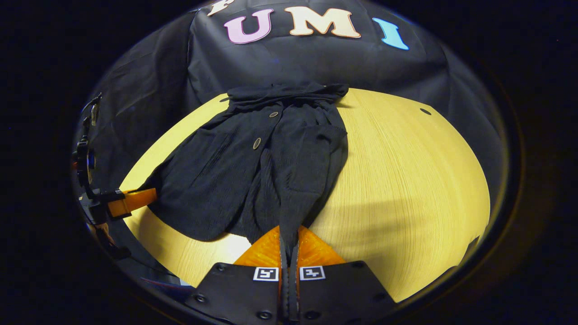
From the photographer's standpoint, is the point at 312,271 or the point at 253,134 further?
the point at 253,134

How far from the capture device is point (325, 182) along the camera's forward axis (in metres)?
0.163

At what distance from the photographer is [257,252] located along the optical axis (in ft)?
0.318

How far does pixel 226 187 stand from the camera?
0.186 m

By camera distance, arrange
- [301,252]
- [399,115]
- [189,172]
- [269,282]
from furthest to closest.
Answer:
1. [399,115]
2. [189,172]
3. [301,252]
4. [269,282]

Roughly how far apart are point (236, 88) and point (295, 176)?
391 millimetres

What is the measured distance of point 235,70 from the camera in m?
0.615

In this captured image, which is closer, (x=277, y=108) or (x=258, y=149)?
(x=258, y=149)

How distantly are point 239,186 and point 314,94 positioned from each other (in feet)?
0.970

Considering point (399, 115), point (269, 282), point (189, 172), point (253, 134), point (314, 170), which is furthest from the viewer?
point (399, 115)

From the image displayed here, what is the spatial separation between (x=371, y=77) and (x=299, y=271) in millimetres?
873

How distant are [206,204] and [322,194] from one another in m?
0.145

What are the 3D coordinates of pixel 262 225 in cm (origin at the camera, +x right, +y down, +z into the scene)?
(-2.4, 5.9, 15.1)

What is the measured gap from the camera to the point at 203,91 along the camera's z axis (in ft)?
2.478

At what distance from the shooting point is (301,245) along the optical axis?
4.21 inches

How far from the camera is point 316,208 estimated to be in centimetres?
15.4

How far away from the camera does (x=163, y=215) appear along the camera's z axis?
16.6 cm

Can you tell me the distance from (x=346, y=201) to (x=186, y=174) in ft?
0.800

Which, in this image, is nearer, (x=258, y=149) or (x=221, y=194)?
(x=221, y=194)

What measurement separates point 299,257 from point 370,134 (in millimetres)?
259

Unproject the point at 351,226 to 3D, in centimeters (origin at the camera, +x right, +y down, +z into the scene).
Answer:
(7.0, 5.9, 13.5)

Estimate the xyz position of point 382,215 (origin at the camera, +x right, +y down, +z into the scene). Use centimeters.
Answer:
(11.0, 4.9, 13.6)

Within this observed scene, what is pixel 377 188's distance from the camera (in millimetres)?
159
